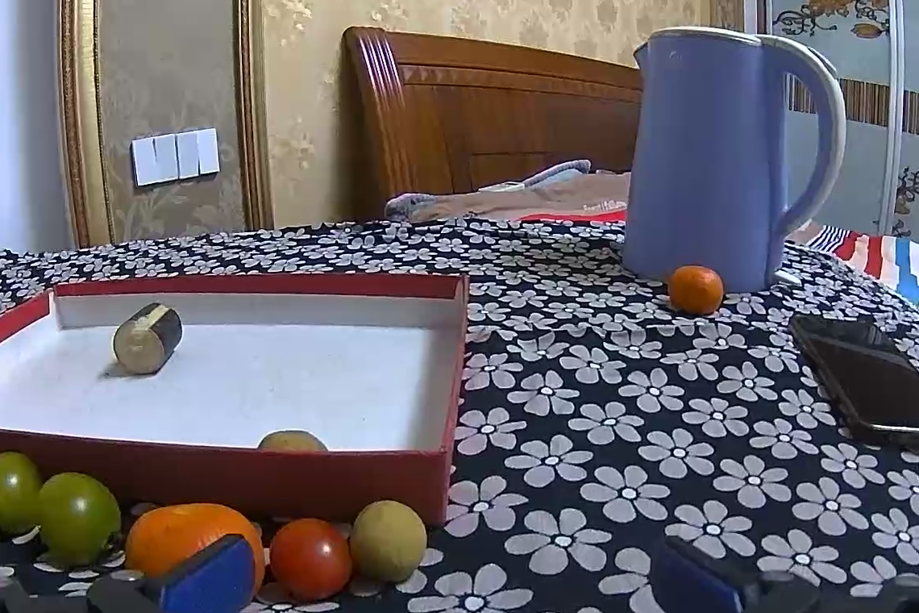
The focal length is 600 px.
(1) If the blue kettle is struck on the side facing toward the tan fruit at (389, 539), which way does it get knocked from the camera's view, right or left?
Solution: right
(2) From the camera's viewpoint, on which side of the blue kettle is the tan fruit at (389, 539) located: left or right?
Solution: left
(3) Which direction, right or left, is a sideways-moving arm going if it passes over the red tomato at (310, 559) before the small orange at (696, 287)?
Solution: right
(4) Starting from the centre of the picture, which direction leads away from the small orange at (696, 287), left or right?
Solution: left
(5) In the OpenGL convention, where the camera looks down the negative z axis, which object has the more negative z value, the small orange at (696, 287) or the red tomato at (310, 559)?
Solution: the small orange
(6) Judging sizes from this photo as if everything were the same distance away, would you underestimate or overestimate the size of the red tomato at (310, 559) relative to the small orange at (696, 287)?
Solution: overestimate
